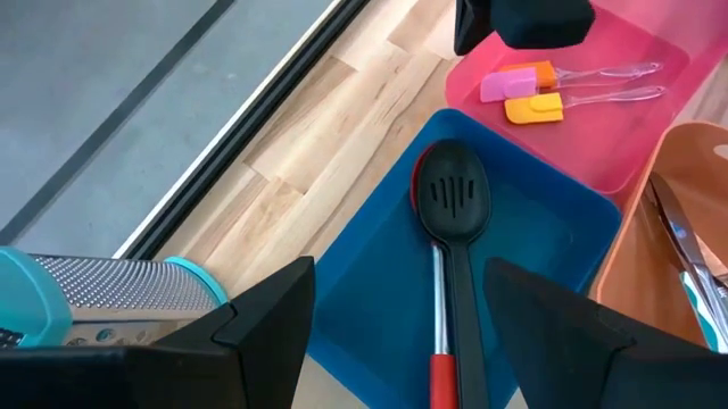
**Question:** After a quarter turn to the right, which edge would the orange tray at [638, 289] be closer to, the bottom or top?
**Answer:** bottom

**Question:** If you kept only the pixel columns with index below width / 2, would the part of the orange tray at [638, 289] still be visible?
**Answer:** no

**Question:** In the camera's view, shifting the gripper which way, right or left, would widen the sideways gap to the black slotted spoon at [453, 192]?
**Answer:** left

